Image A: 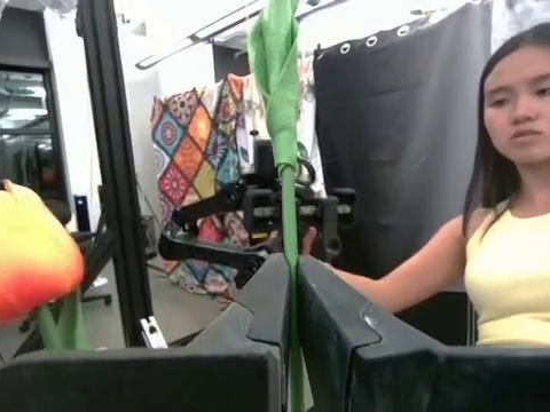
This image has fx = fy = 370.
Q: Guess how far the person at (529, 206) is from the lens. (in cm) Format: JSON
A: {"value_cm": 69.7}
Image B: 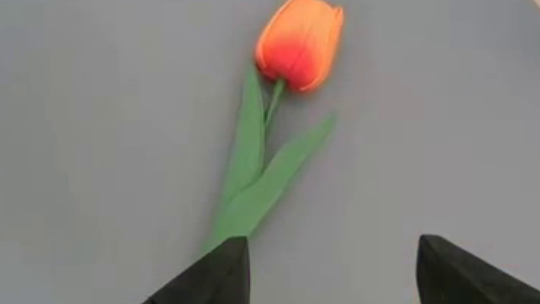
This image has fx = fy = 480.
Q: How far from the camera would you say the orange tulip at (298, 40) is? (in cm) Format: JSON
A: {"value_cm": 21.4}
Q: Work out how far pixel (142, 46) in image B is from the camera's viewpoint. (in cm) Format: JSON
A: {"value_cm": 22.8}
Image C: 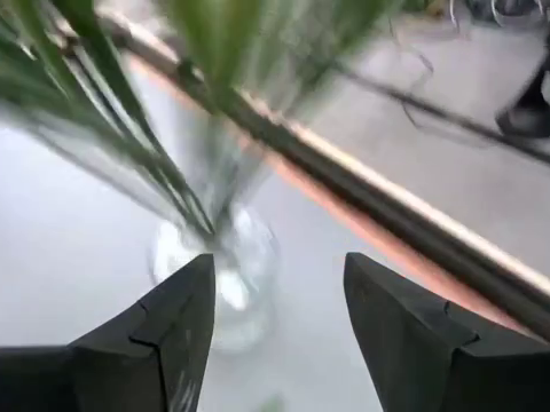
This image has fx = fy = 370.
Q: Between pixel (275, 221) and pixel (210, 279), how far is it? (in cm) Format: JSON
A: {"value_cm": 21.9}
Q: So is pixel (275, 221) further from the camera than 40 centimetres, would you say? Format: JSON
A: {"value": false}
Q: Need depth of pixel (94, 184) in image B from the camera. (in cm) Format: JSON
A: {"value_cm": 21.6}
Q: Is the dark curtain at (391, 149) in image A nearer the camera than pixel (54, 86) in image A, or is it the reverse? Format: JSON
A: {"value": "dark curtain at (391, 149) in image A"}
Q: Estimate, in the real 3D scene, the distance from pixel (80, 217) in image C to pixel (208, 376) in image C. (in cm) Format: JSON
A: {"value_cm": 18.6}
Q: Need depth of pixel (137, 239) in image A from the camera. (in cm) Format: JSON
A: {"value_cm": 49.6}
